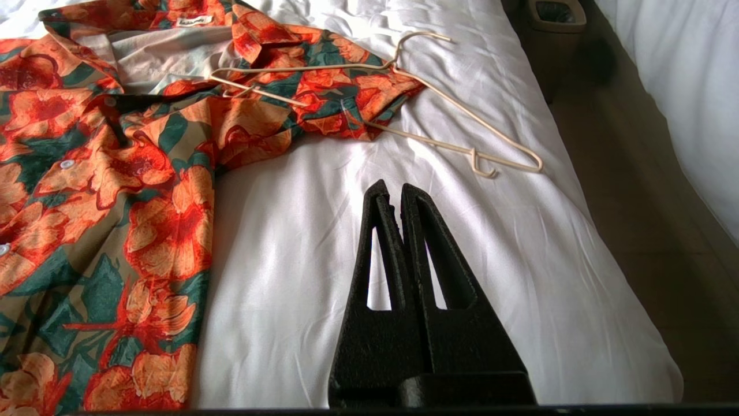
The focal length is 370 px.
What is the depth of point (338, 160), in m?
0.38
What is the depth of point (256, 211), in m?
0.34
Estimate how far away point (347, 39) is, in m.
0.50
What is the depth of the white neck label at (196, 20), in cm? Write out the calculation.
Actual size ≈ 5.7 cm
Endpoints: (176, 23), (212, 19)
Size in pixels = √((212 - 176)² + (23 - 19)²) = 36 px
Distance from the camera = focal length · actual size / size in pixels = 370 · 5.7 / 36 = 58.6 cm
